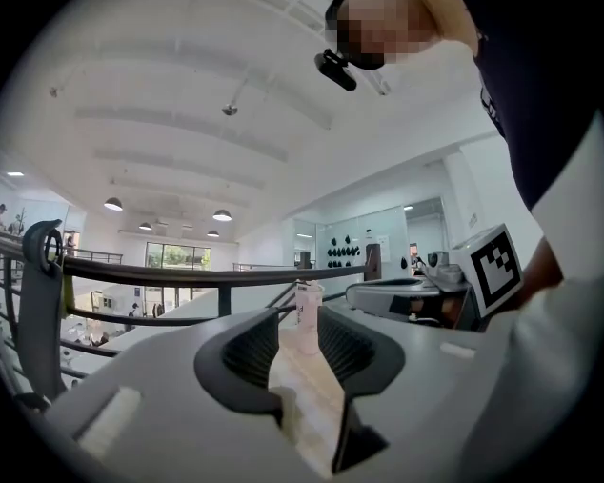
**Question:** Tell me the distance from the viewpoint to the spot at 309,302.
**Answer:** Approx. 0.45 meters.

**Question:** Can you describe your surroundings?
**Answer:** I'm in a bright indoor space with a high white ceiling, hanging lamps and a dark railing that overlooks a lower area. A person in dark clothing is close by on the right, near a panel with a black and white square marker. A pale bottle-like object stands just past my dark ridged gripper jaws.

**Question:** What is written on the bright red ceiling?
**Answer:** The ceiling is white rather than red, and no writing can be seen on it.

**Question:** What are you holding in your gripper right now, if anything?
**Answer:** Nothing clearly gripped; a pale pinkish bottle-like object stands just beyond the jaws.

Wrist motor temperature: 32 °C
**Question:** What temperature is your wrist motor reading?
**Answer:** My wrist motor is reading 32 °C.

